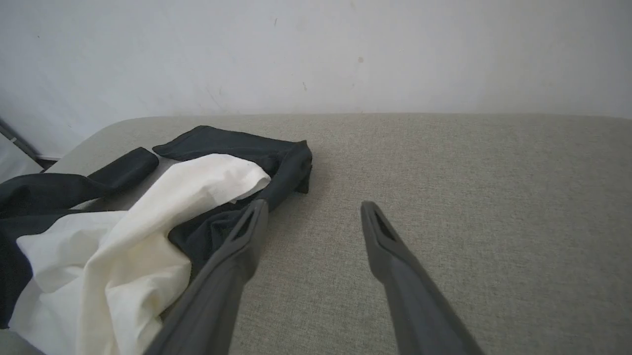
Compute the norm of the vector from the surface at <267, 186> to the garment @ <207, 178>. 5.8 cm
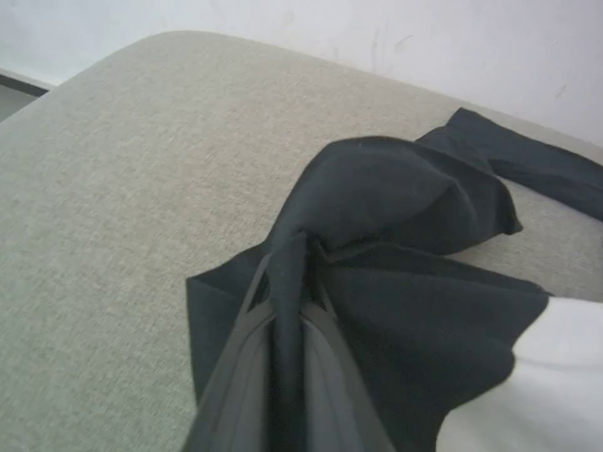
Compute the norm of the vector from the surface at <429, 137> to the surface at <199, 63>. 25.5 cm
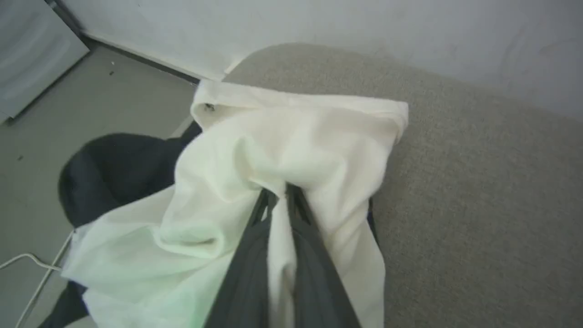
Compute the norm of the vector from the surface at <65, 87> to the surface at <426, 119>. 145.5 cm
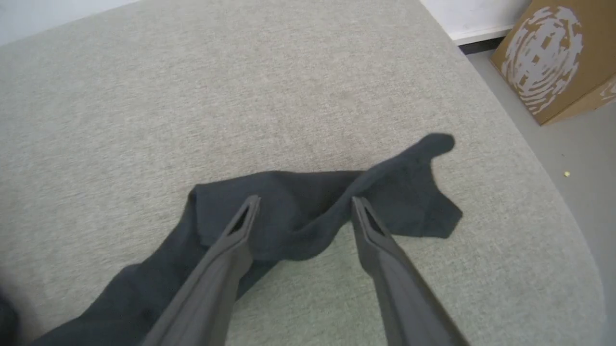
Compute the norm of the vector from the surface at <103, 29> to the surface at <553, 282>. 44.9 cm
